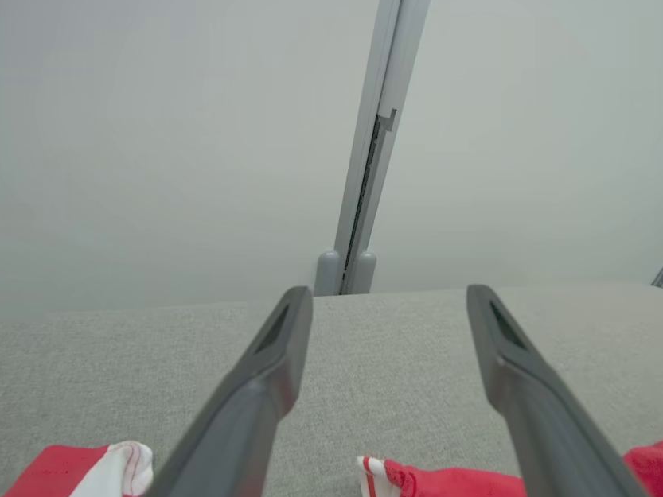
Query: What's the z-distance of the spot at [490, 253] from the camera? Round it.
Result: 0.80m.
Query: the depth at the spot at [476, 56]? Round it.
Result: 0.58m.
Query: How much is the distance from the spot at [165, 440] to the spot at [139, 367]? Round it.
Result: 0.07m.
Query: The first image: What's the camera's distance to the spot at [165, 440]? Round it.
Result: 0.24m.
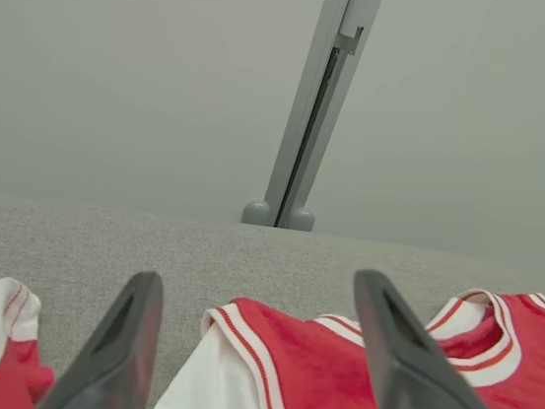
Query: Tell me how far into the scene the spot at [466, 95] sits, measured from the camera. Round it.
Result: 0.70m.
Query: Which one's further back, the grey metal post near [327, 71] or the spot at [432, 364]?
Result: The grey metal post near [327, 71].
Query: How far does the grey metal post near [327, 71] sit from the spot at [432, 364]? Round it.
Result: 0.62m.
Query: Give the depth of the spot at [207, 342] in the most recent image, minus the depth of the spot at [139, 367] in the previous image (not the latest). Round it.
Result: -0.11m.
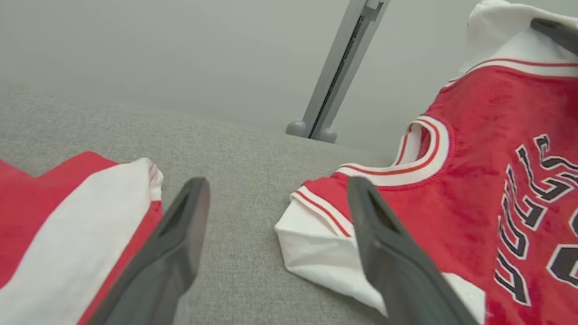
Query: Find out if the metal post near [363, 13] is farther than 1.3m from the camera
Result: No.
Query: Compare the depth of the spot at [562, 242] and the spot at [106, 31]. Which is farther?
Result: The spot at [106, 31].
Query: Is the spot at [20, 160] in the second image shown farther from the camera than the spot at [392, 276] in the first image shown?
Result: No.
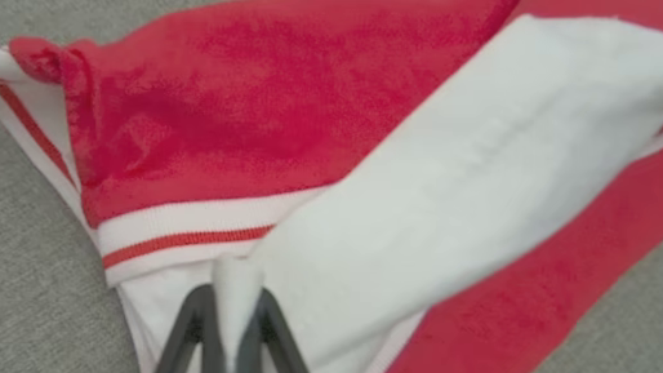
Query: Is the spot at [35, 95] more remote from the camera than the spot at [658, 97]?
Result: No.
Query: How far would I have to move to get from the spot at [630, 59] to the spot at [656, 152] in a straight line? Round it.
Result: 0.04m.
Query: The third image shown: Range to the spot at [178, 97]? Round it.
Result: 0.65m.
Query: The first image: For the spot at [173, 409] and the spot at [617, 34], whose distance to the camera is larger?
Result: The spot at [617, 34].
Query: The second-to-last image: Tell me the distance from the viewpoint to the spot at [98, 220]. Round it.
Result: 0.14m.
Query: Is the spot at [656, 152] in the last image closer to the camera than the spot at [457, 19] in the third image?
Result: Yes.
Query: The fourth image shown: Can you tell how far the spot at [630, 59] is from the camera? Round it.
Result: 0.21m.
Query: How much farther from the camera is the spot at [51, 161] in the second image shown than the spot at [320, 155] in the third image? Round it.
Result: 0.25m.
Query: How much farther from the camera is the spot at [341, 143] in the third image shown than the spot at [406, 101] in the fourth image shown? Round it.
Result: 0.56m.
